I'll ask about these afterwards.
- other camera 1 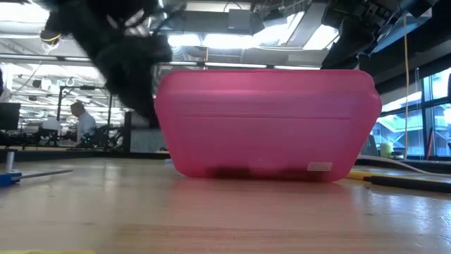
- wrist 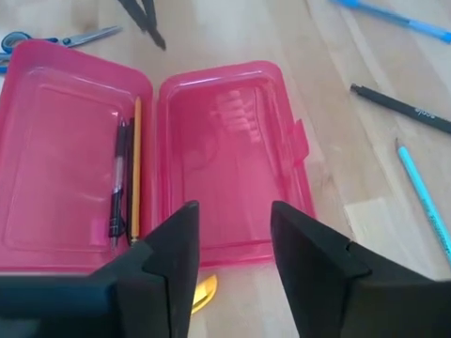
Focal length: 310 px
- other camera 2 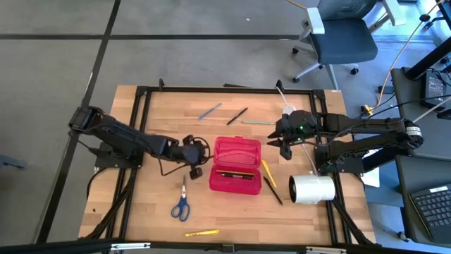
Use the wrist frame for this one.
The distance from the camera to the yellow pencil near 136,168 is 31.0 cm.
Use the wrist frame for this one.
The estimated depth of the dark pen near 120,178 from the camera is 30.5 cm.
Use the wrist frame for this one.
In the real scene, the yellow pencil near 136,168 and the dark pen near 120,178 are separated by 1.9 cm, point to point.
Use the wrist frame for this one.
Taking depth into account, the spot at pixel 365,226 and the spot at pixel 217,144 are 16.0 cm apart.
